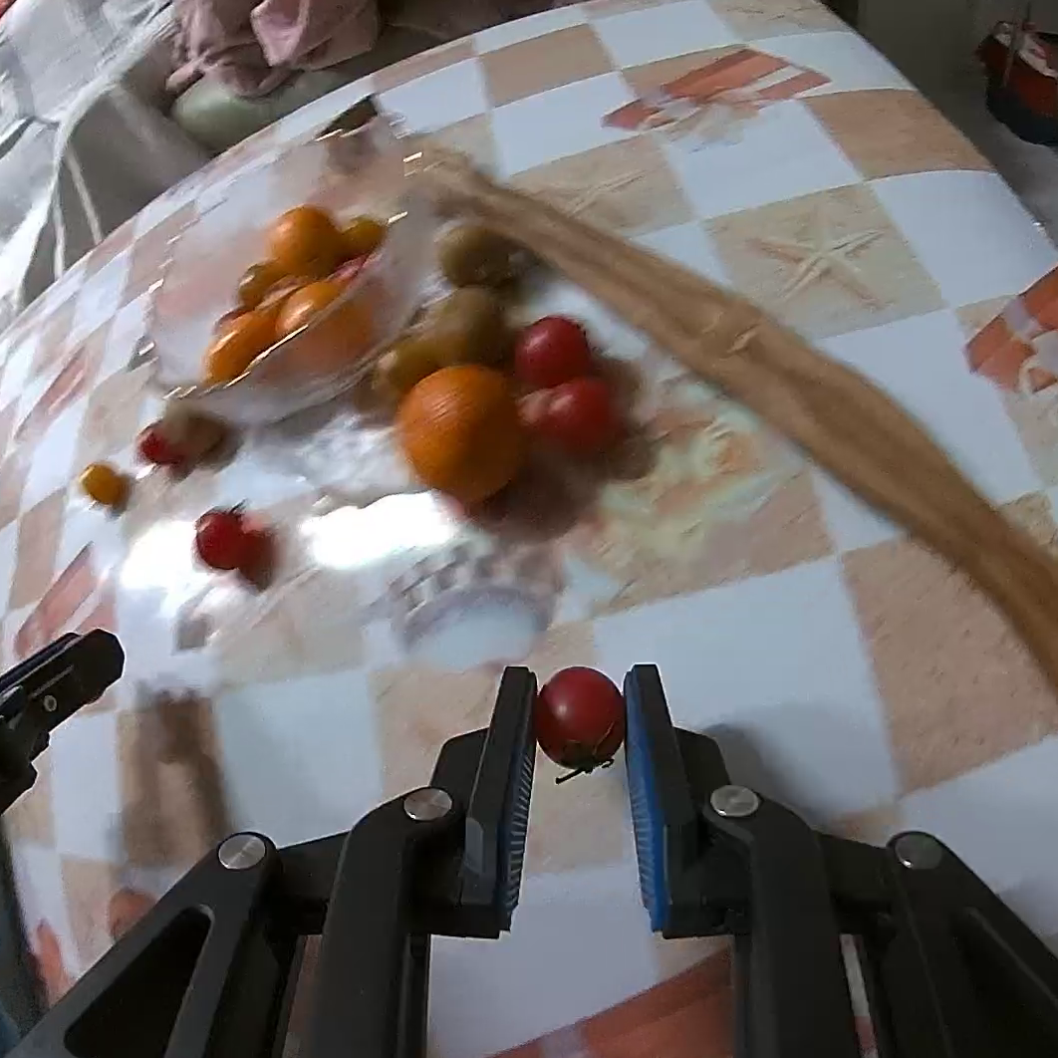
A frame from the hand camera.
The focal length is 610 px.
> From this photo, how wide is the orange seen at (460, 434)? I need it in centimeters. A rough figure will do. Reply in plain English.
The real width of the orange seen at (460, 434) is roughly 3 centimeters.
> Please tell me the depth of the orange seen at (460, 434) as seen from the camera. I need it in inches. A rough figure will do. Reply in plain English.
Measured from the camera, the orange seen at (460, 434) is 6 inches away.
